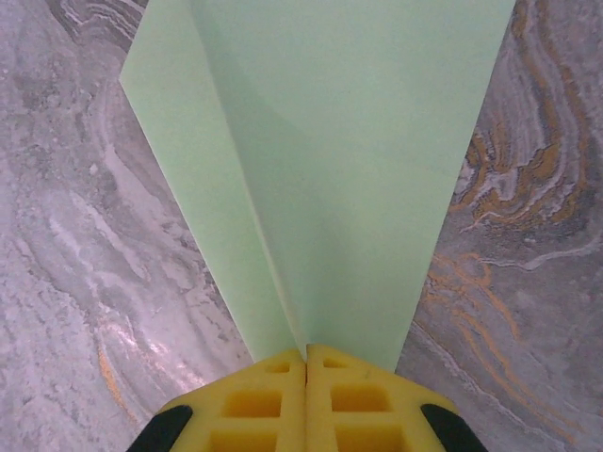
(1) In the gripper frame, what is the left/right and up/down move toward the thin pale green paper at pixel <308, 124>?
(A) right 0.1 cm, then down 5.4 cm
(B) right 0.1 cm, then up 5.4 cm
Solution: (B)
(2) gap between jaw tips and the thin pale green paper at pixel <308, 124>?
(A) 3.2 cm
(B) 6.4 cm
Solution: (B)
